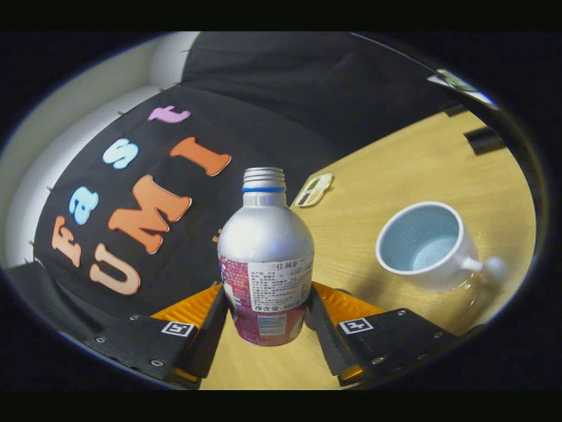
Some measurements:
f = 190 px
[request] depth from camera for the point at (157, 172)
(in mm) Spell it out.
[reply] Seven hundred fifty-three millimetres.
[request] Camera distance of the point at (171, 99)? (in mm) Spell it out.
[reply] Eight hundred eight millimetres.
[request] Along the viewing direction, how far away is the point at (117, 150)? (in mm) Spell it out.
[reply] Seven hundred millimetres.
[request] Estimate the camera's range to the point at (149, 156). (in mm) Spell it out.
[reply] Seven hundred forty-nine millimetres.
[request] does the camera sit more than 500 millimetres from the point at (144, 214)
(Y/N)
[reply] Y.
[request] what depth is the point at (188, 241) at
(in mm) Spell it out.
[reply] Seven hundred fifty-eight millimetres.
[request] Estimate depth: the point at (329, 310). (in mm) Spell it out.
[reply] Ninety-four millimetres.
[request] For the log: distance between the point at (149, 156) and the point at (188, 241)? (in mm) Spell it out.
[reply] Five hundred twenty-six millimetres.
